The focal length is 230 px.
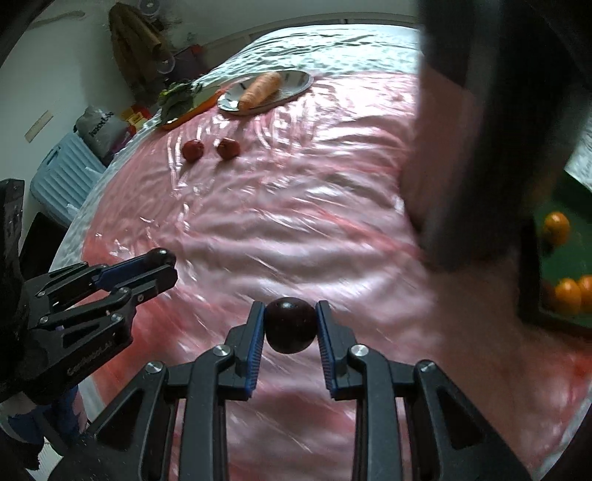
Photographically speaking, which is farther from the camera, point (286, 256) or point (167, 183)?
point (167, 183)

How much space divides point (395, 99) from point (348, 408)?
1.240ft

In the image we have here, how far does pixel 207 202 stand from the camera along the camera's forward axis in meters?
0.249

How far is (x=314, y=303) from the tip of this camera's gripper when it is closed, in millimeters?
37

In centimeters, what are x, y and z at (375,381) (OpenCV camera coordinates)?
(2.8, 4.3, 6.1)

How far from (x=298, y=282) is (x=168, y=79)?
2.202m

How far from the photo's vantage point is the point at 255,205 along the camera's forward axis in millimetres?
225

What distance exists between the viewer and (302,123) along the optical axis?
277 mm

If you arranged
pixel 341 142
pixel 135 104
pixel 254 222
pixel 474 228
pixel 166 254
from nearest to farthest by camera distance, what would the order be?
pixel 474 228 → pixel 166 254 → pixel 254 222 → pixel 341 142 → pixel 135 104

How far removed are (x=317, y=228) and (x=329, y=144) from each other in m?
0.118

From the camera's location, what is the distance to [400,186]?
21.4cm

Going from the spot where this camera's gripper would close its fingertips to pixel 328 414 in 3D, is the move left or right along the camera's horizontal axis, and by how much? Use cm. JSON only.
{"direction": "right", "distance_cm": 2.4}

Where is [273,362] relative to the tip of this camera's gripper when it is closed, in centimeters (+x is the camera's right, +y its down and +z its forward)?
(-1.2, 4.3, 1.4)

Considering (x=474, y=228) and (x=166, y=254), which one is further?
(x=166, y=254)

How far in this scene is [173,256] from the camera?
166 mm

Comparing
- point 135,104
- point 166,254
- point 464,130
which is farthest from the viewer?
point 135,104

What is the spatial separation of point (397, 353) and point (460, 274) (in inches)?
3.50

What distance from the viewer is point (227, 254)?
20.2 cm

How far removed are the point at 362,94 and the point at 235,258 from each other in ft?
1.020

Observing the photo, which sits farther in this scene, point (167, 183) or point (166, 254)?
point (167, 183)

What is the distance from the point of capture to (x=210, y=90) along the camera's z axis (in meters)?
0.436

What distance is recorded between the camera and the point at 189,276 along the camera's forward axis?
7.87 inches

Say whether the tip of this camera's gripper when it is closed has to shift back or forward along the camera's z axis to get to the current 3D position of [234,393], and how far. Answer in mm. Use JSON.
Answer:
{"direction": "back", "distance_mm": 64}

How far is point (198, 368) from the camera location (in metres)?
0.067

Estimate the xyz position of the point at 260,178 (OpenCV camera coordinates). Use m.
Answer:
(-0.032, -0.078, 0.244)

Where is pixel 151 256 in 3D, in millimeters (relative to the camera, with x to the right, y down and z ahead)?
(-111, 7, 158)

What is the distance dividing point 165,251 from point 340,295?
0.460 feet
